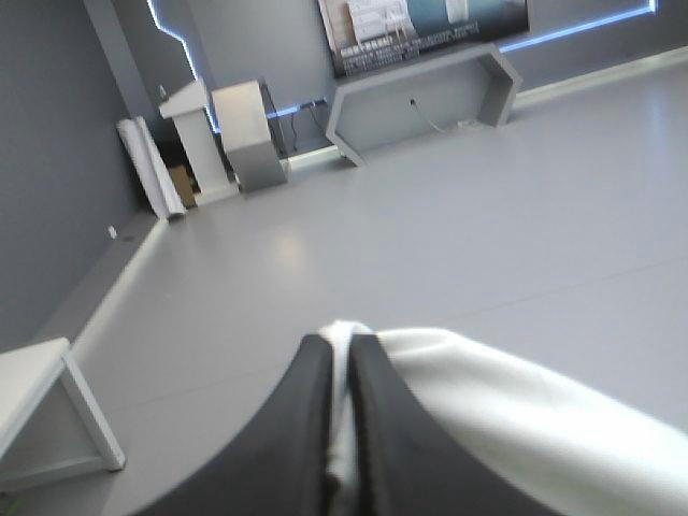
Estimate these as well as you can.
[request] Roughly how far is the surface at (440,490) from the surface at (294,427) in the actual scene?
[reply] 25 mm
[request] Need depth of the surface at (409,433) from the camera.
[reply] 77 mm
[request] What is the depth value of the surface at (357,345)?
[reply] 108 mm
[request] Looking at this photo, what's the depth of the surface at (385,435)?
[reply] 77 mm
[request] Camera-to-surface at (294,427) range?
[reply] 79 mm
